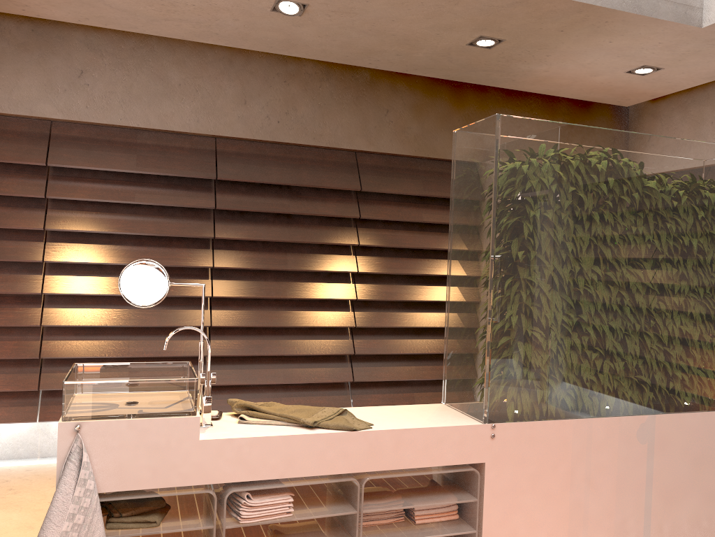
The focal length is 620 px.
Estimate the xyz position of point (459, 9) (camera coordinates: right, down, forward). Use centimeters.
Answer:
(51, -130, 311)

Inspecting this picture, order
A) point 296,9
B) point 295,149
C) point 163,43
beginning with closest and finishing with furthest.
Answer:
point 296,9
point 163,43
point 295,149

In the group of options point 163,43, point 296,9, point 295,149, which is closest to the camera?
point 296,9

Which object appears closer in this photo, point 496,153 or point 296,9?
point 496,153

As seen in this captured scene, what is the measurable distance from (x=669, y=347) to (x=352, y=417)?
4.72 feet

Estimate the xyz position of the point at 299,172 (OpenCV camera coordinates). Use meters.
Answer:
(-0.39, -0.65, 4.19)

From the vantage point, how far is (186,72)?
3.95 meters

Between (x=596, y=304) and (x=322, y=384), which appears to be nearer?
(x=596, y=304)

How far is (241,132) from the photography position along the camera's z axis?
4080 mm

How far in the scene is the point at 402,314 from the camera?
4453mm

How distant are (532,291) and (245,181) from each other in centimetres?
222

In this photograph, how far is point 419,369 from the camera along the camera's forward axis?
450cm

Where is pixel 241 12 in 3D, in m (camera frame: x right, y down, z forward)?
(-0.61, -1.34, 3.25)

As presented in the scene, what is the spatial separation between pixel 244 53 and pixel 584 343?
285cm

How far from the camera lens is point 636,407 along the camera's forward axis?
8.68 feet

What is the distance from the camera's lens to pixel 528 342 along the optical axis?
246cm

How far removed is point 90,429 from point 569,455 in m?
1.83

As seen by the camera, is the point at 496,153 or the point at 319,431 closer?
the point at 319,431

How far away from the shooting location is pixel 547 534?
2.51 metres

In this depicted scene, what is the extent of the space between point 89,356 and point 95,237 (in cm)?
72

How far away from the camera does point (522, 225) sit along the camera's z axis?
2.43 metres

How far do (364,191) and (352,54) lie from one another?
958 millimetres

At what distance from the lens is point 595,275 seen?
2.56 metres
